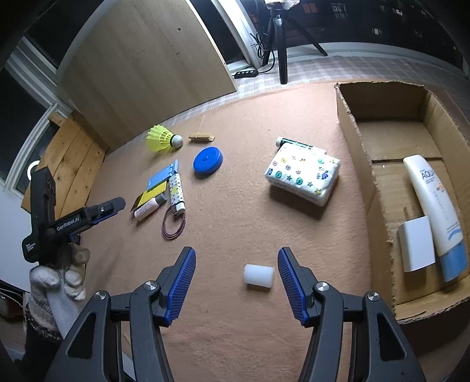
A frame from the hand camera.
1. Nudging the yellow shuttlecock so it sits further from the image's vertical centre line means moving it which way, right or left?
left
2. Suppose the planner mirrors the frame horizontally. Which side, right or left, holds the yellow shuttlecock?
right
